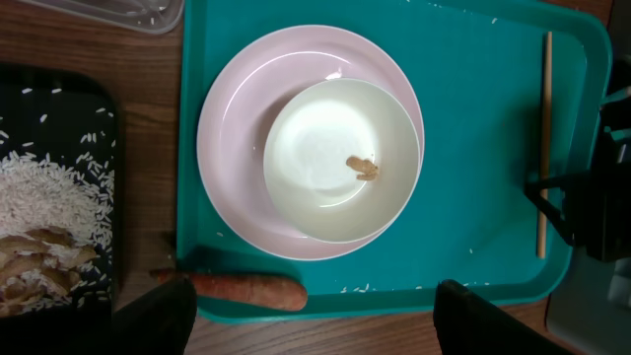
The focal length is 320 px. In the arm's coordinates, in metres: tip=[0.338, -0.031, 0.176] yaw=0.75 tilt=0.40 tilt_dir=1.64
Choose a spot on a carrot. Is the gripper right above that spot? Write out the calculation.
Carrot: pixel (274, 292)
Where the gripper would land: (259, 188)
Offset right in the image: about 0.009 m
Offset up in the image: about -0.082 m
Image right, in the arm's axes = (cos(yaw), sin(yaw)) = (cos(0.75), sin(0.75)) = (0.732, 0.682)
Image up, in the arm's axes = (-sin(yaw), cos(yaw)) = (-0.682, 0.732)
Move = offset right * image right + offset up * image up = 0.009 * (0.732, 0.682) + (-0.082) * (-0.682, 0.732) = (0.063, -0.054) m
Goal = tip + move = (0.338, -0.031) + (0.063, -0.054) = (0.401, -0.085) m
Distance to move = sqrt(0.063^2 + (-0.054)^2) = 0.083 m
Lined up (within 0.02 m)? 0.083 >= 0.02, so no
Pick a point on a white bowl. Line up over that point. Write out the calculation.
White bowl: pixel (342, 121)
Where the gripper would land: (259, 188)
Offset right in the image: about 0.068 m
Offset up in the image: about 0.055 m
Image right, in the arm's axes = (cos(yaw), sin(yaw)) = (cos(0.75), sin(0.75)) = (0.732, 0.682)
Image up, in the arm's axes = (-sin(yaw), cos(yaw)) = (-0.682, 0.732)
Move = offset right * image right + offset up * image up = 0.068 * (0.732, 0.682) + 0.055 * (-0.682, 0.732) = (0.012, 0.087) m
Goal = tip + move = (0.338, -0.031) + (0.012, 0.087) = (0.350, 0.056) m
Distance to move = sqrt(0.012^2 + 0.087^2) = 0.088 m
Lined up before moving (within 0.02 m)? 0.088 >= 0.02, so no
